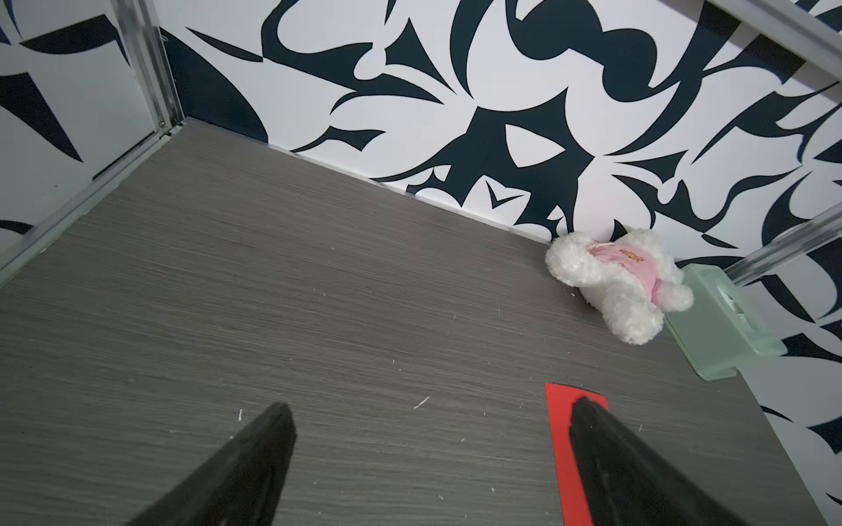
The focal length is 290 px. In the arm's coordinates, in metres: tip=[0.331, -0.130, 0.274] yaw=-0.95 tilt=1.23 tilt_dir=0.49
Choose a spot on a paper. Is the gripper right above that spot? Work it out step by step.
Paper: pixel (558, 423)
Where the gripper would land: (332, 495)
Gap right in the image ≈ 0.283 m
Gap up in the image ≈ 0.080 m
Image right, in the arm's axes = (cos(yaw), sin(yaw)) = (cos(-0.95), sin(-0.95)) = (0.582, -0.813)
Image up, in the arm's axes = (-sin(yaw), cos(yaw)) = (0.813, 0.582)
Move = gap right · image right + gap up · image up = 0.283 · (0.582, -0.813) + 0.080 · (0.813, 0.582) = (0.230, -0.184) m
New position = tip + move = (0.331, -0.130) + (0.230, -0.184) = (0.561, -0.314) m
Distance to move = √(0.230² + (-0.184)²) = 0.295 m
Lined up (within 0.02 m)? 0.295 ≥ 0.02, so no
